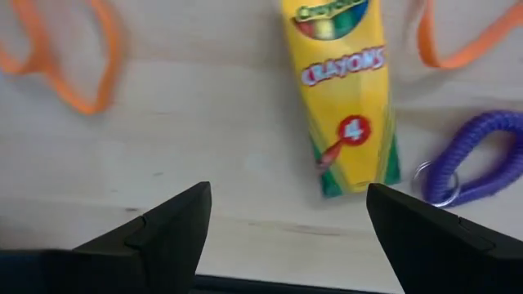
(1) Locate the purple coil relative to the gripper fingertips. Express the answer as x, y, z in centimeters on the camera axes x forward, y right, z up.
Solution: (0.6, 9.2, 3.1)
